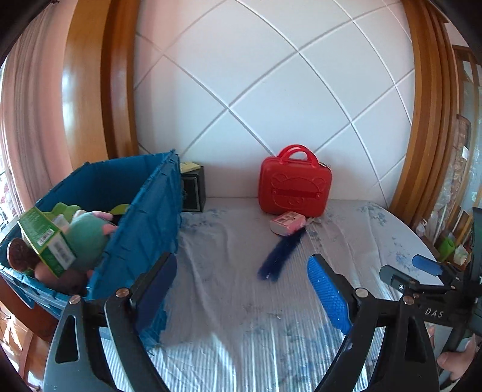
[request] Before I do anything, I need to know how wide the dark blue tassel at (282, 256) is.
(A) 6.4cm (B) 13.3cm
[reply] A
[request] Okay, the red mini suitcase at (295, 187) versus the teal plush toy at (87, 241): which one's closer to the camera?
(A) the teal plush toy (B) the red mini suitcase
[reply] A
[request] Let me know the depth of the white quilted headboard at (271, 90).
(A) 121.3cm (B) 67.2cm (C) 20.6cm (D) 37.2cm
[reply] B
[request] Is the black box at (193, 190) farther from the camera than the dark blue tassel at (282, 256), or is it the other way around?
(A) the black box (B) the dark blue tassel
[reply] A
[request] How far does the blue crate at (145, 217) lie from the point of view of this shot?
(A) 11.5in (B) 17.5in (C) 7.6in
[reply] A
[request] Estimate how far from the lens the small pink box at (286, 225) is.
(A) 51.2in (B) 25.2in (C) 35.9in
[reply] B
